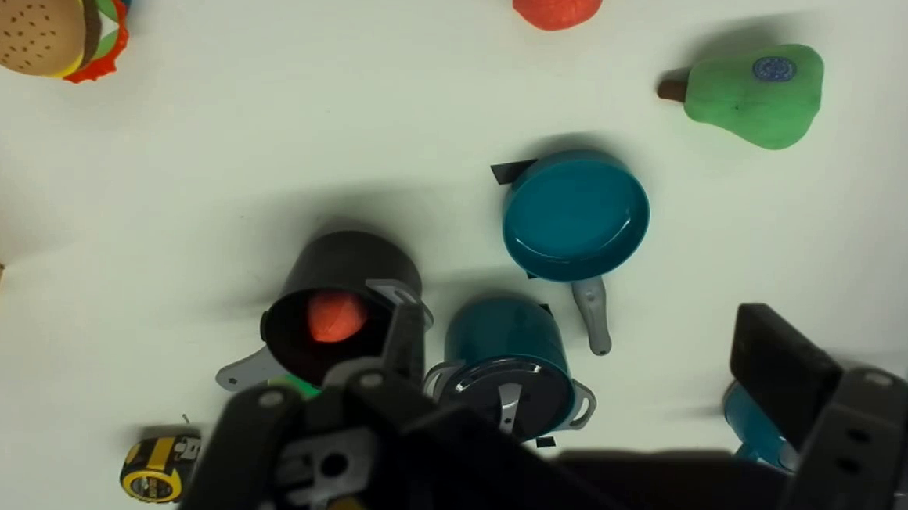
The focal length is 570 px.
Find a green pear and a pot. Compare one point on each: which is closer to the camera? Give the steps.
Green pear: at (758, 96), depth ≈ 36.4 cm
Pot: at (506, 331), depth ≈ 47.0 cm
Compare the depths: 36.4 < 47.0
Closer to the camera: green pear
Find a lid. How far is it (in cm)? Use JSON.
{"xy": [544, 397], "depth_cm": 47.2}
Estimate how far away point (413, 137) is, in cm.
42.9
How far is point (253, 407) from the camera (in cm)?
10.5
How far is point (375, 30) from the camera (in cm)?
38.4
